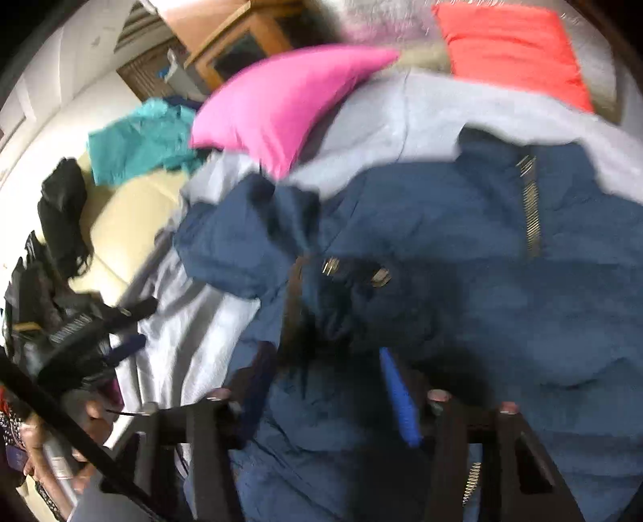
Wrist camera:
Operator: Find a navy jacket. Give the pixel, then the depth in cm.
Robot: <502, 281>, 14.4 cm
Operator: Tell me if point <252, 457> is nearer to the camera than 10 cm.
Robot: No
